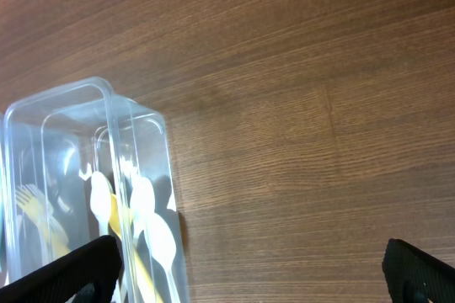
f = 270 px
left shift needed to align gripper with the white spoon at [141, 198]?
Yes.
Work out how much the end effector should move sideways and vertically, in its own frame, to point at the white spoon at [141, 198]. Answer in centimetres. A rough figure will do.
To center the white spoon at [141, 198] on the tool axis, the gripper moves 13 cm to the left and 12 cm down.
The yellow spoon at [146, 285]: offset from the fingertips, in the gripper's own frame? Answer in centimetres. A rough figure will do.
It's 12 cm to the left, 20 cm down and 15 cm forward in the gripper's frame.
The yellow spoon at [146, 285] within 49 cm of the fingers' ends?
Yes.
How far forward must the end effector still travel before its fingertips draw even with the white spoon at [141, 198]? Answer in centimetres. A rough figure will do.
21 cm ahead.
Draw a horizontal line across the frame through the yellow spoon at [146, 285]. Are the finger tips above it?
Yes.
